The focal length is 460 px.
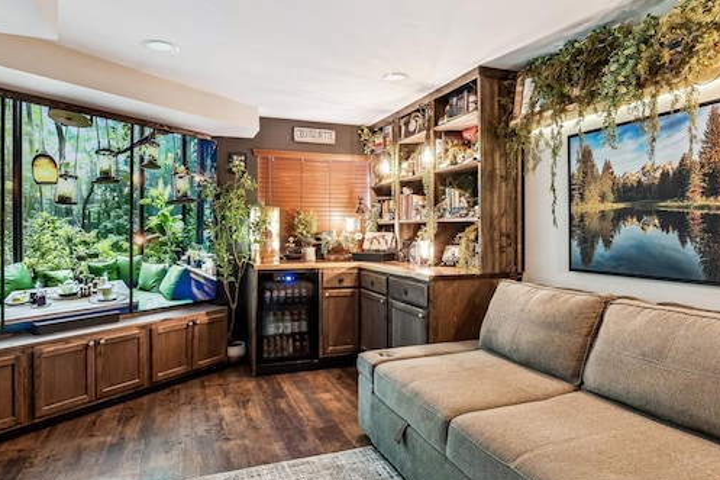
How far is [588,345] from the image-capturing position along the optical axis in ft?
7.86

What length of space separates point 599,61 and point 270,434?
9.93 ft

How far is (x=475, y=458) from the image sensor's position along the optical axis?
6.11ft

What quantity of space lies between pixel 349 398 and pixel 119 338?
6.07 ft

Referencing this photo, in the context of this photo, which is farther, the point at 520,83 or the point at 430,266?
the point at 430,266

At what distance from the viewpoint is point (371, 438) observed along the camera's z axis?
113 inches

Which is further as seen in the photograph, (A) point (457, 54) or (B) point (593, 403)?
(A) point (457, 54)

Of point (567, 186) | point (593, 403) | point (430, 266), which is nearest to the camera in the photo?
point (593, 403)

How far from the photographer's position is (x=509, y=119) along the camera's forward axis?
10.9ft

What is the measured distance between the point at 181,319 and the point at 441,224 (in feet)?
7.86

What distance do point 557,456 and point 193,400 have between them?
9.51ft

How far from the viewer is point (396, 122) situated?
4.68 metres

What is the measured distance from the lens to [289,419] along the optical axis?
333 centimetres

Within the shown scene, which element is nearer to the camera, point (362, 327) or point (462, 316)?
point (462, 316)

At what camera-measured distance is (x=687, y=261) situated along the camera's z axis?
2.41 metres

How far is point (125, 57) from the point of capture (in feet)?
10.3

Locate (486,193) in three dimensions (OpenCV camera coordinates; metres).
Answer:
(0.92, -0.34, 3.38)

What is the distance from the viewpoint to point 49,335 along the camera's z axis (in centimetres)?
328

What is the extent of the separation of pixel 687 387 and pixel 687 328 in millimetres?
259

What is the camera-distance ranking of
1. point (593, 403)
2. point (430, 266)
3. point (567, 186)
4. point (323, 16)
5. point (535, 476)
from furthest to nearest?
point (430, 266), point (567, 186), point (323, 16), point (593, 403), point (535, 476)

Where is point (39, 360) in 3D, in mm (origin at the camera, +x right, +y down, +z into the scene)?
(-2142, 801, 3105)

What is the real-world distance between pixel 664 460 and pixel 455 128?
112 inches

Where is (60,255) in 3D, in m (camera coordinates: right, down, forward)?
(-2.32, 0.12, 3.56)
